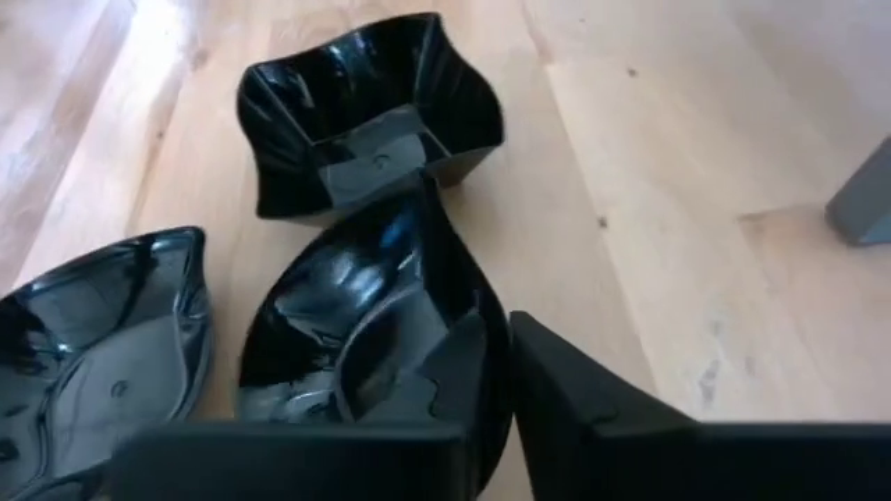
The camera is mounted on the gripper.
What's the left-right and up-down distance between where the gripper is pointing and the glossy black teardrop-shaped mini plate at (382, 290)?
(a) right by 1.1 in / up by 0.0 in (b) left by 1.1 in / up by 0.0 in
b
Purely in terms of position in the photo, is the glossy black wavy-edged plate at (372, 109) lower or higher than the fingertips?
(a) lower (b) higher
b
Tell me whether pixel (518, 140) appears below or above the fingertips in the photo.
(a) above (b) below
a
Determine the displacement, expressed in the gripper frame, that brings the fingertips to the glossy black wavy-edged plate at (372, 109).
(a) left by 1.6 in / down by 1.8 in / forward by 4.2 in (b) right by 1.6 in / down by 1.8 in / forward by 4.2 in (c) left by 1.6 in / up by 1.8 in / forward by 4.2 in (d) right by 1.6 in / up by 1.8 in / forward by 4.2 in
c
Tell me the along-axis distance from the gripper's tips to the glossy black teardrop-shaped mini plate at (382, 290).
0.8 in
